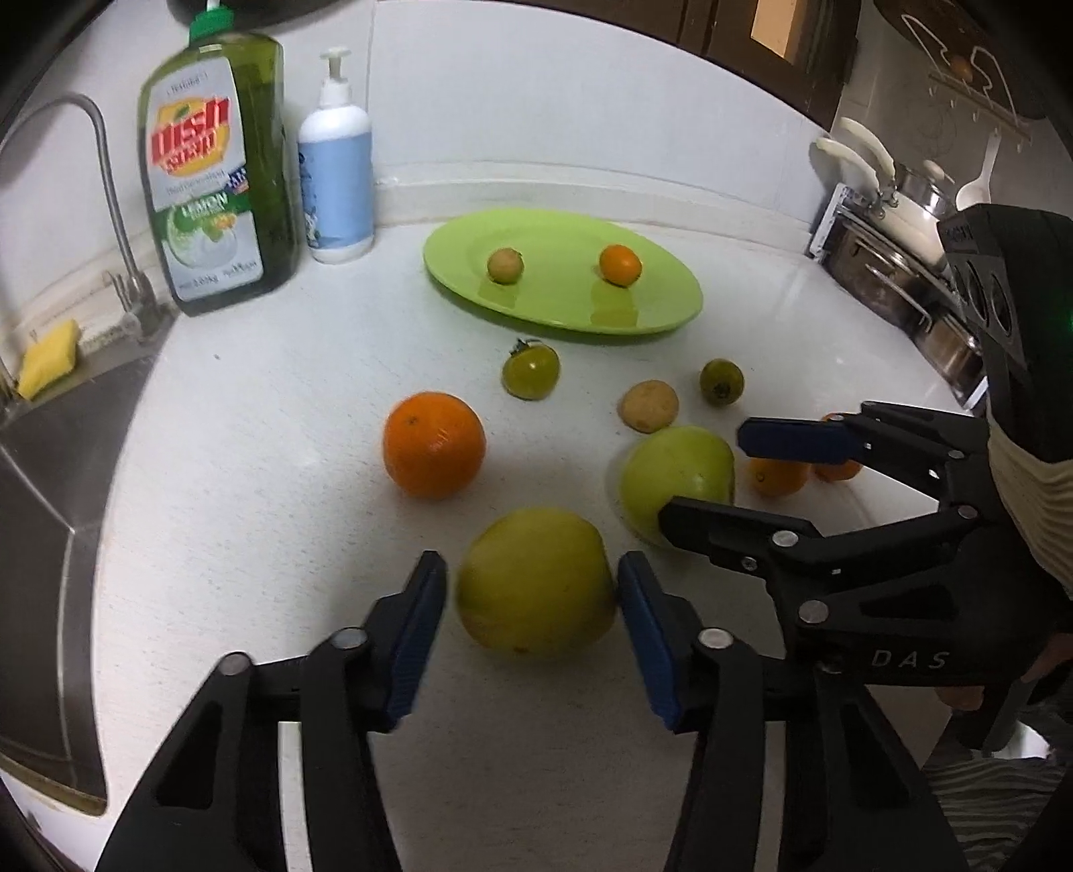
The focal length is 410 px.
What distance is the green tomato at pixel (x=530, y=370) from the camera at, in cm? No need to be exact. 19 centimetres
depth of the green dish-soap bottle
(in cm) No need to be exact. 21 centimetres
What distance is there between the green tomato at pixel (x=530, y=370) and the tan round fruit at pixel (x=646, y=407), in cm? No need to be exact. 6 centimetres
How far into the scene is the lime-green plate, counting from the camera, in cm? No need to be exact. 28 centimetres
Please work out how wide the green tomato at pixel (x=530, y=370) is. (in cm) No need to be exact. 3 centimetres
